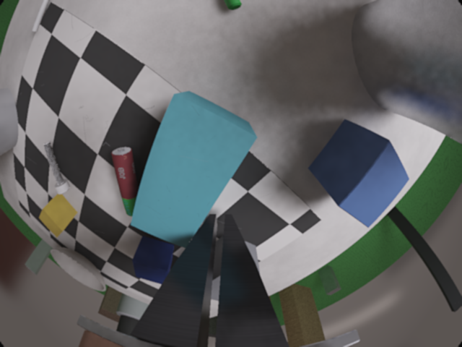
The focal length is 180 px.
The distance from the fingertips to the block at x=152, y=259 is seven centimetres.
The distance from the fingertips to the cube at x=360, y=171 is nine centimetres.
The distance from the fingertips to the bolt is fifteen centimetres.
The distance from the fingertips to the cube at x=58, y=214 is sixteen centimetres.
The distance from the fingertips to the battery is seven centimetres.
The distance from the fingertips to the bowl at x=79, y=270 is twenty-nine centimetres.
